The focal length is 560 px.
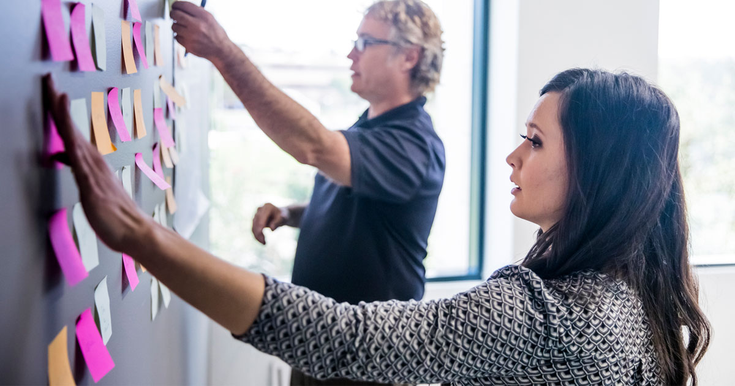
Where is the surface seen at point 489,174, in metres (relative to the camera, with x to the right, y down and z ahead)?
(0.57, -0.08, 2.60)

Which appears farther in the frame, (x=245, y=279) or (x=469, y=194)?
(x=469, y=194)

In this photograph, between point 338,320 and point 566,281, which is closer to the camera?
point 338,320

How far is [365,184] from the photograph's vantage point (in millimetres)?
1199

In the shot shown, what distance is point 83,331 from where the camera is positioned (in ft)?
2.30

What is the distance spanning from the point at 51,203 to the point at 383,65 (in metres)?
1.01

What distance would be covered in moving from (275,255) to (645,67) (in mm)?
1806

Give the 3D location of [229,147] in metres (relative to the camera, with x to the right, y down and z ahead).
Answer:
(-0.59, -0.19, 2.40)

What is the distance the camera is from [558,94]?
0.94 meters

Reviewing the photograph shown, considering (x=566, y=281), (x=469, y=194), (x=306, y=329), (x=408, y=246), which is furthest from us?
(x=469, y=194)

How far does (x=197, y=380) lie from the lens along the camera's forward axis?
6.25 ft

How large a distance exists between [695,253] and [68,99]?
9.70 ft

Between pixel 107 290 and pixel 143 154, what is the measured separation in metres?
0.27

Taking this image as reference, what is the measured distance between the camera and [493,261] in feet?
8.40

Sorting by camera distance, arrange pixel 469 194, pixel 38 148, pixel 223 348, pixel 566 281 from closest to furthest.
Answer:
1. pixel 38 148
2. pixel 566 281
3. pixel 223 348
4. pixel 469 194

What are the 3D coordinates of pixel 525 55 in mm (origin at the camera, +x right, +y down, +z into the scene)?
(656, -570, 2309)

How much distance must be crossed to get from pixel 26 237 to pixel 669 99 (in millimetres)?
932

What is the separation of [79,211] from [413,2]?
110 centimetres

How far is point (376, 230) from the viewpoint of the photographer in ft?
4.57

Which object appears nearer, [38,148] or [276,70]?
[38,148]

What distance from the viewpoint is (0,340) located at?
0.51 meters

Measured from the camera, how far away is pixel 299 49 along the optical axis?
7.92 feet

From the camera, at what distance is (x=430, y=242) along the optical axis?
2676 millimetres
